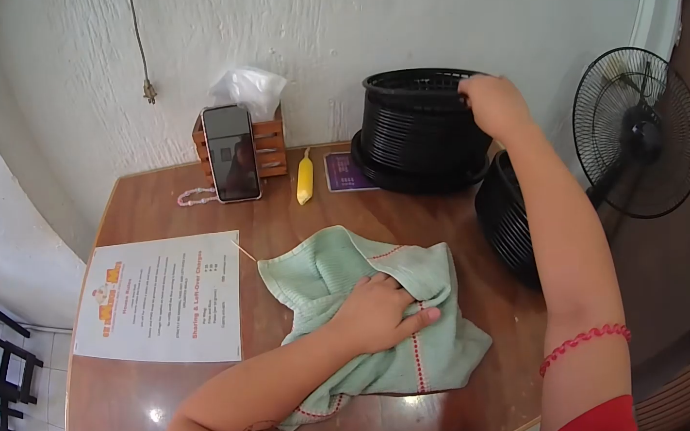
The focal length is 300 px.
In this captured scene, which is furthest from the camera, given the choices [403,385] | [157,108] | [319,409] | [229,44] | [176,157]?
[176,157]

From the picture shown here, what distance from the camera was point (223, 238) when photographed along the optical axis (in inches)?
17.36

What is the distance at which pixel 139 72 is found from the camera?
14.41 inches

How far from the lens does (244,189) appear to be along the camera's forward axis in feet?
1.558

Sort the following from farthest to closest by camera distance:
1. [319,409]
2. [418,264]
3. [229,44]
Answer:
[229,44], [418,264], [319,409]

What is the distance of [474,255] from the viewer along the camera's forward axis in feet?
1.433

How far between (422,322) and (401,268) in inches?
2.70

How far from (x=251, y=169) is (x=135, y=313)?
296 mm

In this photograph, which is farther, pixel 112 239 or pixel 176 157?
pixel 176 157

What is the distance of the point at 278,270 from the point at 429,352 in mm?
228

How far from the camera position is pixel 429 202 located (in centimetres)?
51.8

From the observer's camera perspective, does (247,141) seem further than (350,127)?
No

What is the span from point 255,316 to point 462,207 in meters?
0.391

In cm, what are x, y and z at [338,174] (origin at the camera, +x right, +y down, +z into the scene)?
(-1.1, -7.4, 53.8)

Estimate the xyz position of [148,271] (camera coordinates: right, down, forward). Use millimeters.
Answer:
(-308, 89, 390)

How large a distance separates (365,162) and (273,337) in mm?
319

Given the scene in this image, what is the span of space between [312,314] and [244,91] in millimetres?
328

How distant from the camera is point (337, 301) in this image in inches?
14.06

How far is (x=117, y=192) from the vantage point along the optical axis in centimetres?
49.2

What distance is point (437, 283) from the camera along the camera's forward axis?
32.8 centimetres

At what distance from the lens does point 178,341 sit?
32.8 cm

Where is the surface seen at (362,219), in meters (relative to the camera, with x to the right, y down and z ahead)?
(0.028, 0.006, 0.478)

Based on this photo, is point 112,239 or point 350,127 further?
point 350,127
